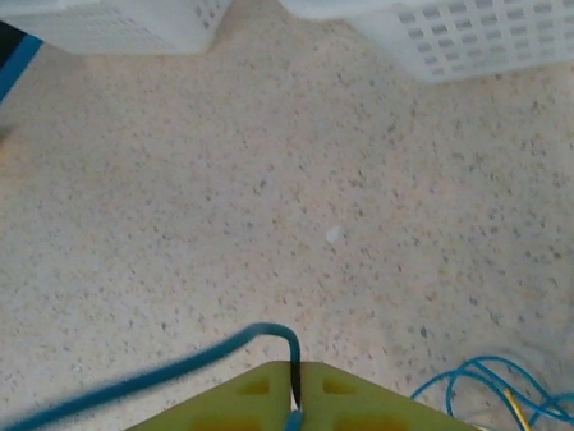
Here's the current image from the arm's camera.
How far do you reckon the point at (x=287, y=306) is from the point at (x=15, y=140)? Give it in inches.
=> 14.5
Need depth of the point at (x=287, y=306) from the camera. Give it in inches.
=> 10.5
Is the point at (x=15, y=140) set back farther from the camera than the point at (x=541, y=41)? Reply YES or NO.
=> YES
What's the depth of the point at (x=335, y=308) in this frame? Give it in inches.
=> 10.0
So how far away from us is the point at (x=113, y=105) in this picture? Give it in inches.
=> 17.1
Check: the point at (x=402, y=175) nearer than 6 in to camera? Reply YES or NO.
=> NO
So how far away from us is the point at (x=31, y=329) in this picture? Give it in inches.
=> 14.1
